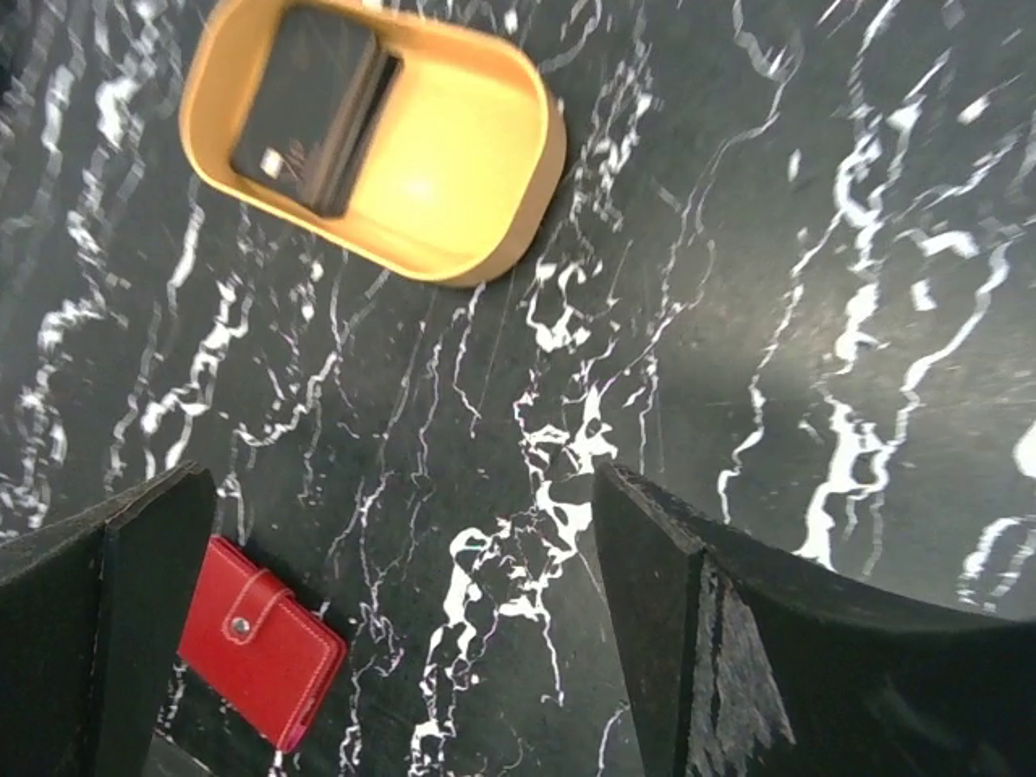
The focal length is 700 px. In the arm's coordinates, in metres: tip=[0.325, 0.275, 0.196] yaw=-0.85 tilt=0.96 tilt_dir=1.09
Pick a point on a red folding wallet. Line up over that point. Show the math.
Red folding wallet: at (259, 648)
Spot straight below the gripper: (598, 432)
Offset right in the picture ≈ -0.176 m
Offset up in the picture ≈ -0.118 m
Picture right, in the arm's axes = (cos(yaw), sin(yaw)) = (cos(-0.85), sin(-0.85)) = (0.660, -0.751)
Picture up, in the arm's axes = (-sin(yaw), cos(yaw)) = (0.751, 0.660)
Move = offset right × picture right + offset up × picture up = -0.176 × (0.660, -0.751) + (-0.118) × (0.751, 0.660) = (-0.205, 0.054) m
New position = tip + move = (0.325, 0.275) + (-0.205, 0.054) = (0.120, 0.329) m
Distance to move = √((-0.205)² + 0.054²) = 0.212 m
Lined up already (within 0.02 m)? 0.212 ≥ 0.02, so no
